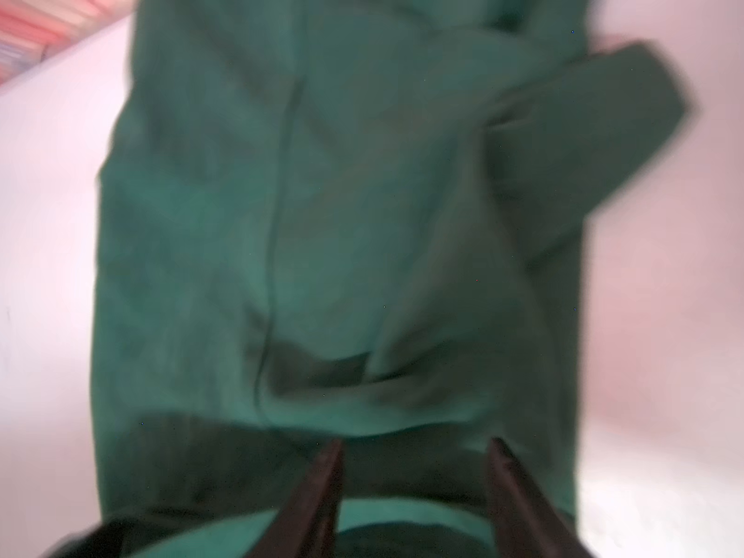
- Test item: indicate whether the green cloth at x=319, y=217 is located left or right of the gripper.
- Left.
- how far do I still have to push forward to be even with the green cloth at x=319, y=217
Measure in metres.
- 0.068 metres.
- In the wrist camera image, does the gripper need to move up or down to point straight at the green cloth at x=319, y=217?
- Up.
